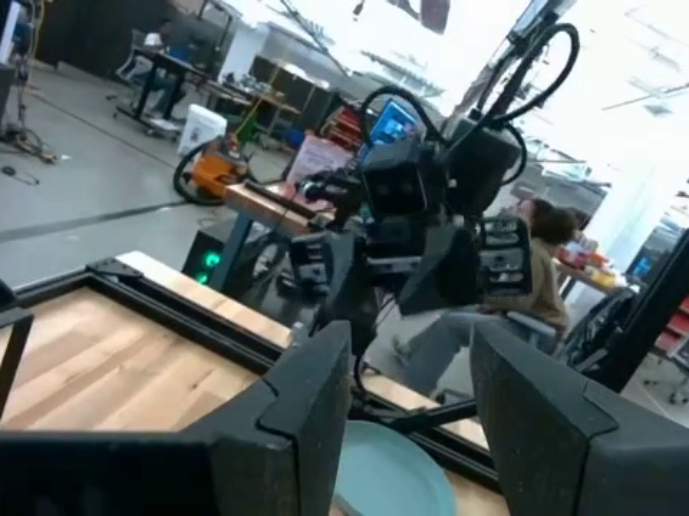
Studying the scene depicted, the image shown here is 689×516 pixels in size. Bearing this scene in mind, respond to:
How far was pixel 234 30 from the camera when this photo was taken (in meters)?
5.501

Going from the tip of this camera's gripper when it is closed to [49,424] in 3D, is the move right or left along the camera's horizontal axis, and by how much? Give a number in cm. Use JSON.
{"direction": "left", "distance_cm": 30.3}

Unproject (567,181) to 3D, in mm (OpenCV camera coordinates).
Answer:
(2327, -801, 4691)

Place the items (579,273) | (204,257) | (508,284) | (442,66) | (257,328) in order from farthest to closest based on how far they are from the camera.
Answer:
(442,66) > (579,273) > (204,257) > (257,328) > (508,284)

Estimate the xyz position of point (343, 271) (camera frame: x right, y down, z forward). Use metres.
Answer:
(0.000, 0.009, 0.319)

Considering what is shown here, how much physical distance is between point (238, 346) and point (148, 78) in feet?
19.261

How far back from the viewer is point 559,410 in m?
0.064

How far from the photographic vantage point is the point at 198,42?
5592mm

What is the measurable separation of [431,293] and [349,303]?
5.7 cm

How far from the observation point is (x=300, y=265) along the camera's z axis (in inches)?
14.98

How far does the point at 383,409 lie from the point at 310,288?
1.320 feet

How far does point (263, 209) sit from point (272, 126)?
13.290 ft

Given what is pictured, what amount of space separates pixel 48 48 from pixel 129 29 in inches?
38.56

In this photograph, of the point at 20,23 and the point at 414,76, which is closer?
the point at 20,23

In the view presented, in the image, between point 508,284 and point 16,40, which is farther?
point 16,40

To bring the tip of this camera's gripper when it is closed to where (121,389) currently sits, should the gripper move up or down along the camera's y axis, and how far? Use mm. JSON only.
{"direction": "down", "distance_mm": 132}

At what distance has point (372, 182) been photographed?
0.342 m

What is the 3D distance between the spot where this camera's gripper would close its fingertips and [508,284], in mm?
229

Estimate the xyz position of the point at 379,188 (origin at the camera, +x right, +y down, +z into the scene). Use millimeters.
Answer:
(26, -51, 343)

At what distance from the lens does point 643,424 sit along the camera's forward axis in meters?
0.058

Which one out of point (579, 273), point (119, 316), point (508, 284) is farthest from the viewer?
point (579, 273)

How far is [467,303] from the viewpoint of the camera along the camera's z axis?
31.4 cm

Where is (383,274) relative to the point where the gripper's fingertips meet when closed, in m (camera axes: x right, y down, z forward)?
(0.013, -0.007, 0.242)

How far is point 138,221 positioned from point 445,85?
3.448 meters

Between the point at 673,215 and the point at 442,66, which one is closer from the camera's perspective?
the point at 673,215

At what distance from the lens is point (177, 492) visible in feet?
0.117

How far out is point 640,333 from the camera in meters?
0.610
